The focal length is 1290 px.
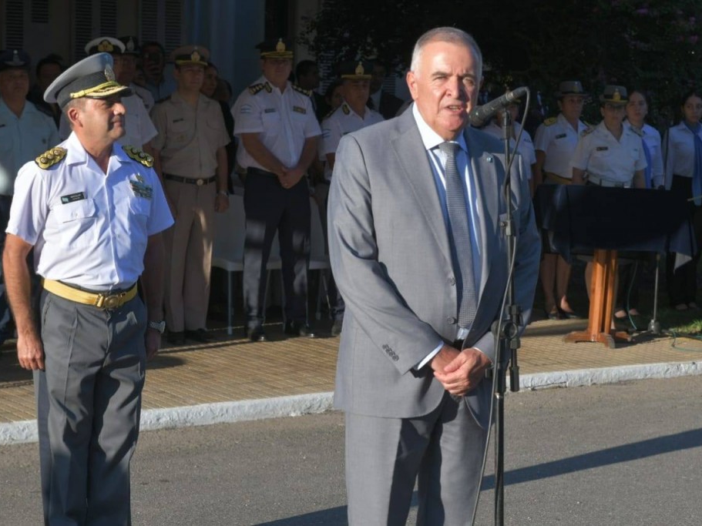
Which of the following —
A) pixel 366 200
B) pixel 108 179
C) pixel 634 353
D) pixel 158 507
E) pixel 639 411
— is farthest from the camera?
pixel 634 353

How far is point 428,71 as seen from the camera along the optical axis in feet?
12.8

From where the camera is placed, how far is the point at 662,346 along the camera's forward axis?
1074 cm

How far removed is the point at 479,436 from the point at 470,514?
244 millimetres

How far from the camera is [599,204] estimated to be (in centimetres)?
1044

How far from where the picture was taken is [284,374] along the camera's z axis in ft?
29.8

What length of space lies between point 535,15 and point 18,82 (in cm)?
603

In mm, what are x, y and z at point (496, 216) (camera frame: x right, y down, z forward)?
(452, -146, 4012)

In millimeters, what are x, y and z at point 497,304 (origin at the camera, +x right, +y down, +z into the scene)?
(459, 130, 4047)

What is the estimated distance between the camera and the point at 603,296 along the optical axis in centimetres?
1063

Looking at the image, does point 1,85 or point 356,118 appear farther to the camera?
point 356,118

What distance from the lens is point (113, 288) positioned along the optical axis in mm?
4973

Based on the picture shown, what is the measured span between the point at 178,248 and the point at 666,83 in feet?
20.9

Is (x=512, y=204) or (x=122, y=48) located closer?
(x=512, y=204)

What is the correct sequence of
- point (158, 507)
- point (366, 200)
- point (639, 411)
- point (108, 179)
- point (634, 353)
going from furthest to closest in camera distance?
point (634, 353)
point (639, 411)
point (158, 507)
point (108, 179)
point (366, 200)

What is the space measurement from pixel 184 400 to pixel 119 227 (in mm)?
3285

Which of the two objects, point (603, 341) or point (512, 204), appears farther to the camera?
point (603, 341)

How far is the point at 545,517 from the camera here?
609cm

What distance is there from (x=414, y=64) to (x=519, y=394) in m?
5.31

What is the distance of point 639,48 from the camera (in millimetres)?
13754

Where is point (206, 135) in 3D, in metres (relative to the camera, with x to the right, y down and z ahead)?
(-1.15, -1.02, 10.26)

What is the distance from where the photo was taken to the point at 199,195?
1032 cm

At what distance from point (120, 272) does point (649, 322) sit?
7803 mm
